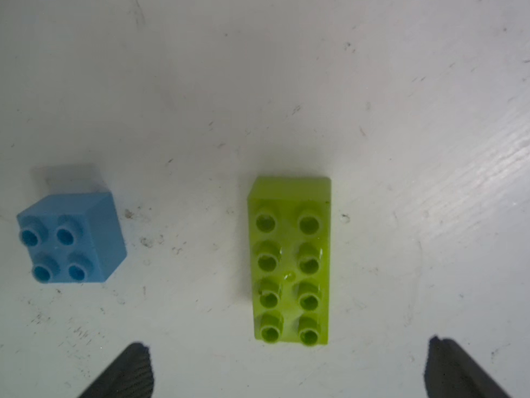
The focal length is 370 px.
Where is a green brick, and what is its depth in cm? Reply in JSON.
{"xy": [290, 204], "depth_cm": 13.4}
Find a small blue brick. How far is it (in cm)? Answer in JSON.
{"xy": [69, 236], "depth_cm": 15.0}
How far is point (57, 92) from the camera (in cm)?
15.1
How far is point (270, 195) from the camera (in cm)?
13.6
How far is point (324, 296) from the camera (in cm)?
14.4
